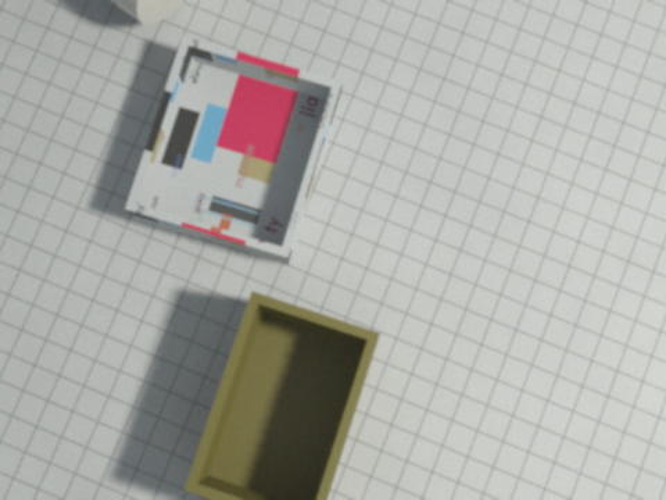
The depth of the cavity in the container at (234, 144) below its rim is 22 millimetres.
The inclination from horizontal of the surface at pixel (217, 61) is 88 degrees.
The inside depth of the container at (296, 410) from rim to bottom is 42 millimetres.
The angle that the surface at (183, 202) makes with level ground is 0 degrees.
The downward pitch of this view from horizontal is 82 degrees.
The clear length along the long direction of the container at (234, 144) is 77 millimetres.
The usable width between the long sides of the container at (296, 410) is 49 millimetres.
